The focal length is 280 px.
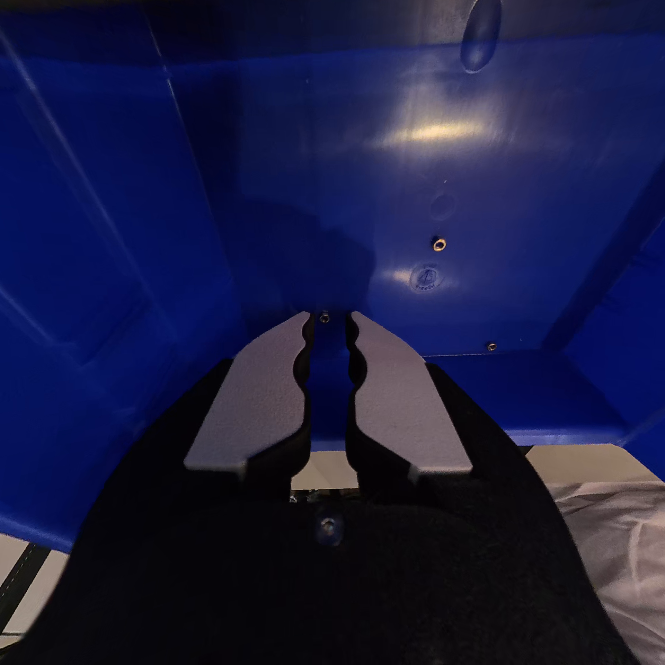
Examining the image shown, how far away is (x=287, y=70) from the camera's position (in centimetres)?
8.3

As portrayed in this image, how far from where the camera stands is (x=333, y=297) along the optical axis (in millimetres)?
138

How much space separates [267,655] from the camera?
0.04 m

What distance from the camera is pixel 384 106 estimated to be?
0.290ft

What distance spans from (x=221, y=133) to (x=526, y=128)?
10.1 centimetres

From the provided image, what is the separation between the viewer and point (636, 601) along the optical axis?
0.987 ft

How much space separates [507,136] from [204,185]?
0.11 m

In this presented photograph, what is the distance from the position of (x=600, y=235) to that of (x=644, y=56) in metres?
0.06

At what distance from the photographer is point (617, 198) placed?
0.352ft

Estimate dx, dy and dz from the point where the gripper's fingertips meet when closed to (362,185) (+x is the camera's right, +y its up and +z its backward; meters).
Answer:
(0.012, 0.047, 0.040)

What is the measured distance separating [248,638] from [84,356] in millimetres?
60

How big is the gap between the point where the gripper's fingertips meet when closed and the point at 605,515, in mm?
482

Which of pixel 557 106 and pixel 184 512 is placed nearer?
pixel 184 512

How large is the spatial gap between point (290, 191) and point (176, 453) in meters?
0.09

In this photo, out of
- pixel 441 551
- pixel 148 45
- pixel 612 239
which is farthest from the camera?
pixel 612 239

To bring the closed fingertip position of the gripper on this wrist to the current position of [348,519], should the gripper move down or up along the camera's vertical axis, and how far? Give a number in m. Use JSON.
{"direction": "down", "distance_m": 0.042}

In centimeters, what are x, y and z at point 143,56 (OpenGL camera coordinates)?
(-5.0, 7.3, -7.4)

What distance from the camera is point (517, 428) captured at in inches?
5.26

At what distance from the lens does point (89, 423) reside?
0.202 feet

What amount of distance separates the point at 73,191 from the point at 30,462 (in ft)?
0.17

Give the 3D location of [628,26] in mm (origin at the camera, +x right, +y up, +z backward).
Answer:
(82, 85, -77)

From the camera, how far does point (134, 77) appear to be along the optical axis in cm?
7.1

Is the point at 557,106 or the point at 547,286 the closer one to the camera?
the point at 557,106

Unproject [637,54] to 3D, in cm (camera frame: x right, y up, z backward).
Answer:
(8.8, 8.0, -8.1)

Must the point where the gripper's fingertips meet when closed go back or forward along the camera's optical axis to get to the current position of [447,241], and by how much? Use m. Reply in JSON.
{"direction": "back", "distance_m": 0.026}

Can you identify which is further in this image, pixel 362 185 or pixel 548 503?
pixel 362 185

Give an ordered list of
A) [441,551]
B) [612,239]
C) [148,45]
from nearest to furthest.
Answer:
1. [441,551]
2. [148,45]
3. [612,239]
